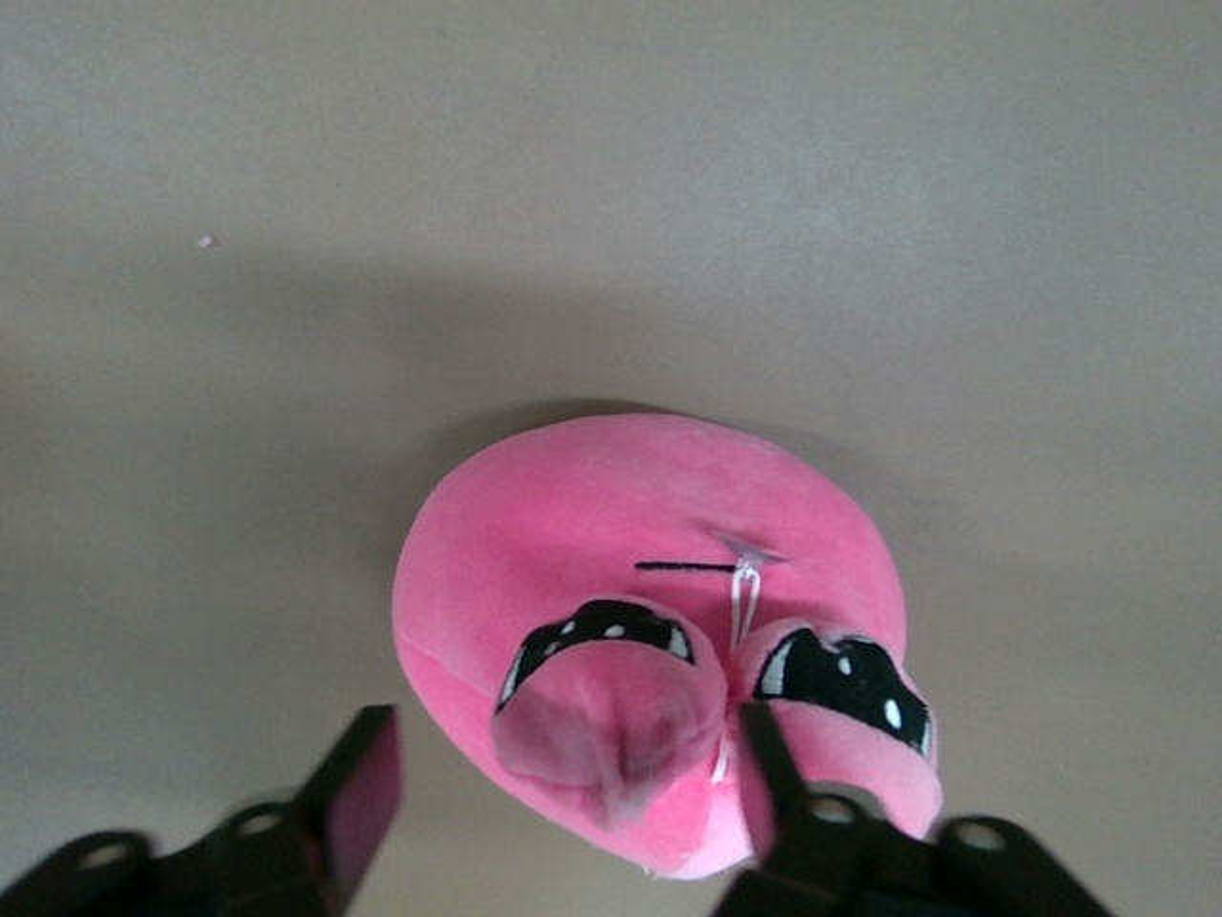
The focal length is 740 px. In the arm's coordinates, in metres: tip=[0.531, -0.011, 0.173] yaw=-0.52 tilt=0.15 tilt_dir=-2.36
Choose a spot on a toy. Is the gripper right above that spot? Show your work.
Toy: at (621, 577)
Where the gripper would land: (566, 730)
Error right in the image ≈ 0.011 m
Error up in the image ≈ 0.017 m
Image right, in the arm's axes = (cos(yaw), sin(yaw)) = (cos(-0.52), sin(-0.52)) = (0.868, -0.497)
Image up, in the arm's axes = (-sin(yaw), cos(yaw)) = (0.497, 0.868)
Move = error right × image right + error up × image up = 0.011 × (0.868, -0.497) + 0.017 × (0.497, 0.868) = (0.018, 0.009) m
Goal = tip + move = (0.531, -0.011) + (0.018, 0.009) = (0.549, -0.002) m
Length of the move = √(0.018² + 0.009²) = 0.02012 m
Lined up (within 0.02 m)? 0.02012 ≥ 0.02, so no
